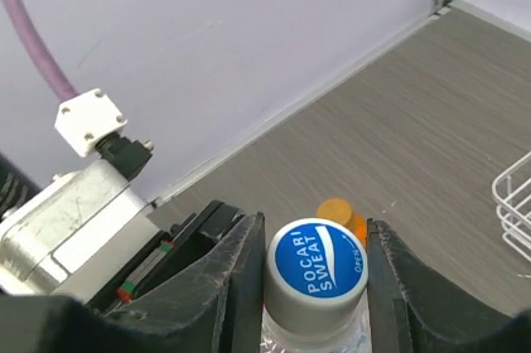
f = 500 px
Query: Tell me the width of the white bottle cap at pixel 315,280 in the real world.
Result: Around 2.7 centimeters.
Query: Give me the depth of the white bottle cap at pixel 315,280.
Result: Around 12.7 centimeters.
